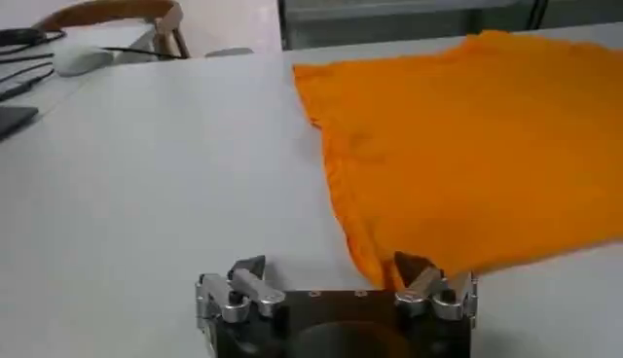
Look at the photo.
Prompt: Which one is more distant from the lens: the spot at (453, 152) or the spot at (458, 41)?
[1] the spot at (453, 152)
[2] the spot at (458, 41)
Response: [2]

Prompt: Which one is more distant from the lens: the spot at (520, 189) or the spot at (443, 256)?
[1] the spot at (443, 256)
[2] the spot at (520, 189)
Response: [2]

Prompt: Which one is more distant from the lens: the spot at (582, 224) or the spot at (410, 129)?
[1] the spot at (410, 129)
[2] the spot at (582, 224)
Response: [1]

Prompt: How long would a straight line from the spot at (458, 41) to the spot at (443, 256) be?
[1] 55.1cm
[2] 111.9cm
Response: [1]

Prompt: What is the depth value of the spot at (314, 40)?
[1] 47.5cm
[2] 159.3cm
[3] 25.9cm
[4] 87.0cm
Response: [2]

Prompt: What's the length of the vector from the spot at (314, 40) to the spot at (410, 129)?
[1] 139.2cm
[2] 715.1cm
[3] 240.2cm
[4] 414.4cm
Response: [1]

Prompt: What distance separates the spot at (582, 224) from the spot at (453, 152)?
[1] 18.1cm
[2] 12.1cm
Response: [2]

